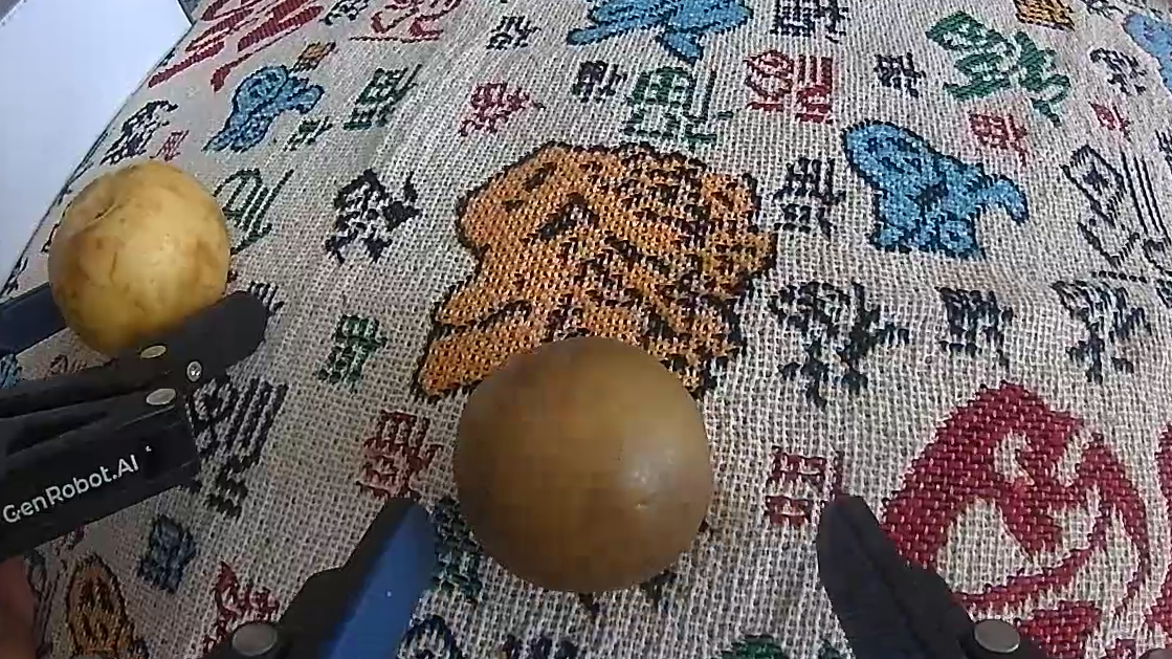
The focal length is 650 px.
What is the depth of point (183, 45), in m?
0.292
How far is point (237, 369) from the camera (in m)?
0.166
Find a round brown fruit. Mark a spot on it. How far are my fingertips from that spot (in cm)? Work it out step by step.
Where the fingertips would meet: at (624, 517), depth ≈ 12.9 cm
Round brown fruit: at (582, 462), depth ≈ 10.4 cm
Forward = object depth − fingertip depth = 10.4 − 12.9 = -2.5 cm
Right of the fingertips ≈ -0.7 cm
Down from the fingertips ≈ -1.6 cm
Straight-line distance = √(forward² + right² + down²) = √((-2.5)² + (-0.7)² + (-1.6)²) = 3.0 cm
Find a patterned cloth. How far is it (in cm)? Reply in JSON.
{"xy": [821, 143], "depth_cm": 18.3}
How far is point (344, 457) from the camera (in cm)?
14.9
